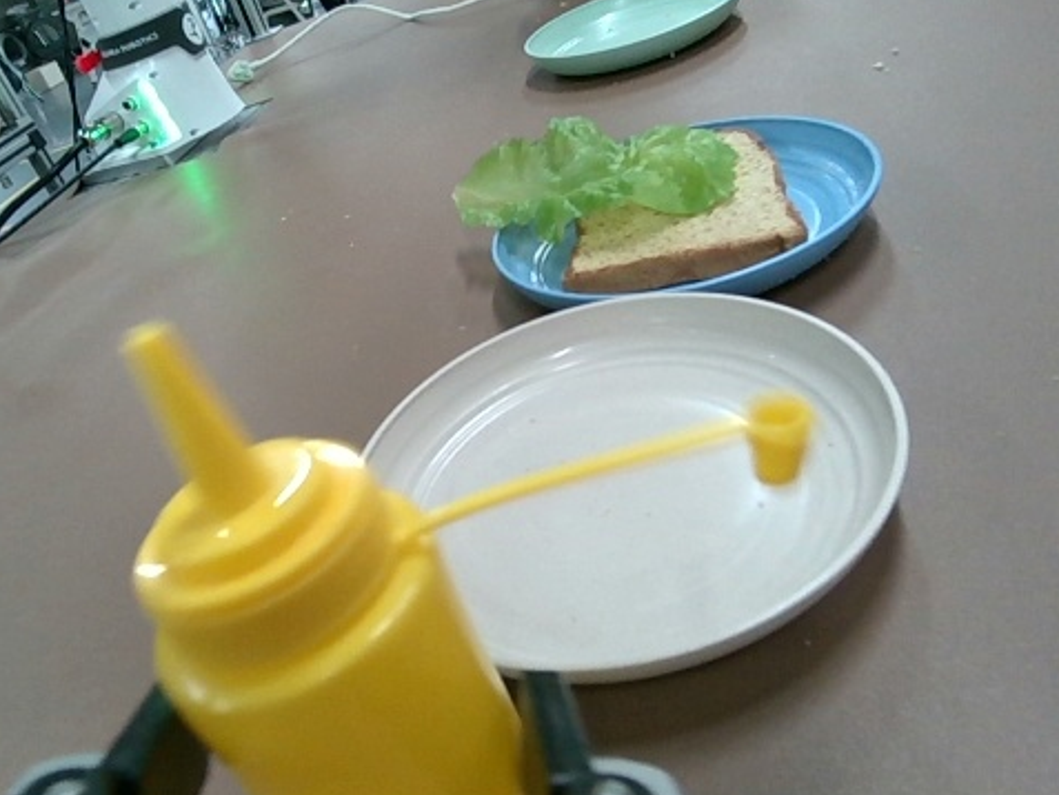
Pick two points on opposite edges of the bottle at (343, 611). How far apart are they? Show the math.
True span ≈ 4.2 cm
Endpoints: (168, 696), (442, 564)
Apparent span = sqrt((442 - 168)^2 + (696 - 564)^2) = 304 px
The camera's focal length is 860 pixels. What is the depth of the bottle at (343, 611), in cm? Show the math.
Depth = focal length * true span / apparent span = 860 * 4.2 / 304 = 11.9 cm
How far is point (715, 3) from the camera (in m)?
0.767
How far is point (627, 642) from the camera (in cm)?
25.7
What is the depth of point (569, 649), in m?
0.259
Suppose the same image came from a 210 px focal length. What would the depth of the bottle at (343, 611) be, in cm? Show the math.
Depth = focal length * true span / apparent span = 210 * 4.2 / 304 = 2.9 cm
